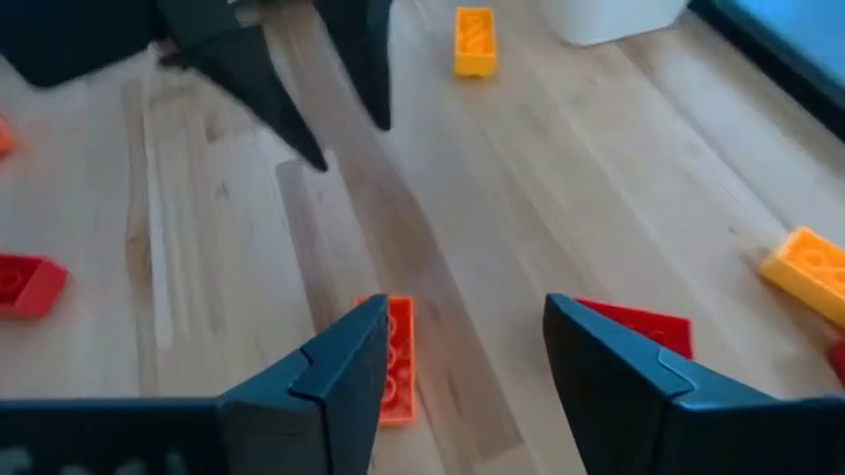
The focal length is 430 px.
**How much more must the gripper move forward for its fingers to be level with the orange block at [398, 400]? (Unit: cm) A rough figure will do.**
8 centimeters

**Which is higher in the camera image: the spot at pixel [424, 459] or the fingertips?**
the fingertips

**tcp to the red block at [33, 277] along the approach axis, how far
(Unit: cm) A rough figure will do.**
12 centimeters

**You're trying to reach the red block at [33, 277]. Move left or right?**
left

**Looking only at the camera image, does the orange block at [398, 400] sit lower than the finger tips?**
yes

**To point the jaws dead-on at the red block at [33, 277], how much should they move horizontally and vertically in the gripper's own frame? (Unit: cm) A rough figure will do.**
24 centimeters left, 5 centimeters down

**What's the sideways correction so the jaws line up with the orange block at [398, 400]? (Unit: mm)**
27 millimeters left

